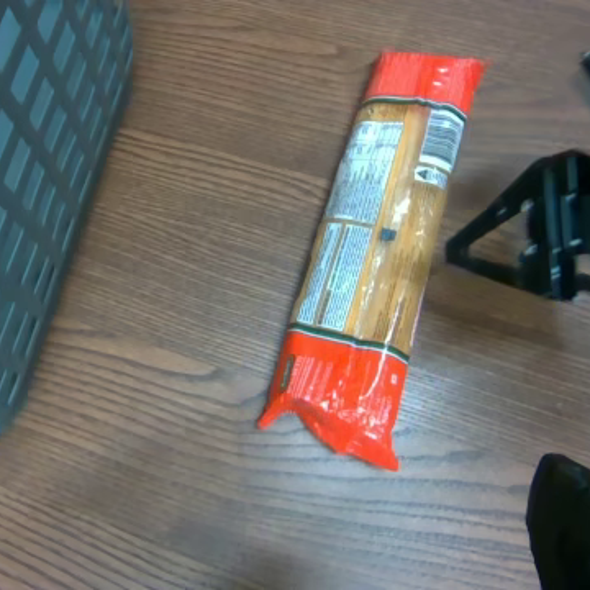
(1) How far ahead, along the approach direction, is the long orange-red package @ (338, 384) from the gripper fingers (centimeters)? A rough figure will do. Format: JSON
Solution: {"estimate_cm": 20}
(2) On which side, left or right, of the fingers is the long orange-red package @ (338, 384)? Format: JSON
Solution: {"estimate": "right"}
